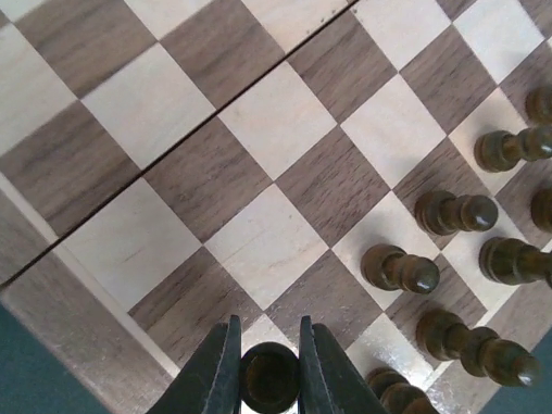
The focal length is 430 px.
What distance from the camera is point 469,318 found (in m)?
0.157

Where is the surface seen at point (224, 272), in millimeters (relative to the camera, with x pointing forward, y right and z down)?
(136, -16, 21)

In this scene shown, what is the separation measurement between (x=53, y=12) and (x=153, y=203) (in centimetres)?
6.5

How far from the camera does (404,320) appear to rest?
0.496 feet

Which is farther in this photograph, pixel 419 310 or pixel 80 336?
pixel 419 310

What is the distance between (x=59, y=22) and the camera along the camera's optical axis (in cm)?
12.6

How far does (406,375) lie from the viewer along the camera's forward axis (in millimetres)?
151

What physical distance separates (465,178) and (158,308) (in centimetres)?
11.7

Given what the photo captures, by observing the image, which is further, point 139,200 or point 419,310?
point 419,310

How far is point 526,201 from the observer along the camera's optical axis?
165mm

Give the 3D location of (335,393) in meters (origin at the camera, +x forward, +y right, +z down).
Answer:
(0.060, 0.008, 0.026)

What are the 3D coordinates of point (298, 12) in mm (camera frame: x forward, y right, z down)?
(144, 8, -66)

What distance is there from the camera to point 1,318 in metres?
0.143

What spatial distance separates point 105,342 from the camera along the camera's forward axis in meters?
0.127

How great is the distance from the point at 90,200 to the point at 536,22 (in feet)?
0.586

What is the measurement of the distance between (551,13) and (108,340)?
0.203 metres

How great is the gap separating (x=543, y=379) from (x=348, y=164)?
0.461 feet

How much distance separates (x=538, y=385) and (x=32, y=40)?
240mm

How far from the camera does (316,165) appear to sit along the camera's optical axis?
144 millimetres

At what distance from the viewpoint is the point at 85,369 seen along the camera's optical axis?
0.126m
